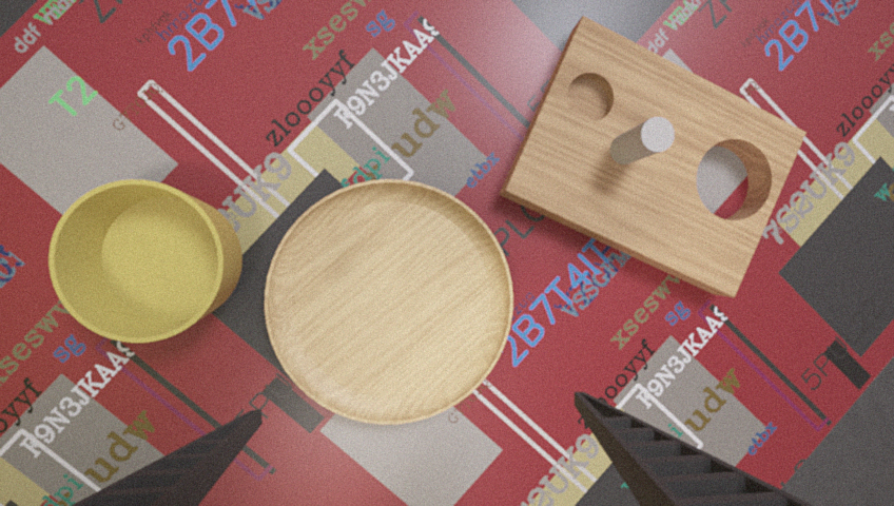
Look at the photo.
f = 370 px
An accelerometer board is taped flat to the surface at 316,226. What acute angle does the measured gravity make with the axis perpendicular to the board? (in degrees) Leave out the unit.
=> 27
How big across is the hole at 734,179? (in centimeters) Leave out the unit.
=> 4.7
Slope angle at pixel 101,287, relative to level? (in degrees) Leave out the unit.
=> 81
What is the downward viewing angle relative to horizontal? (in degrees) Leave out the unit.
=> 85
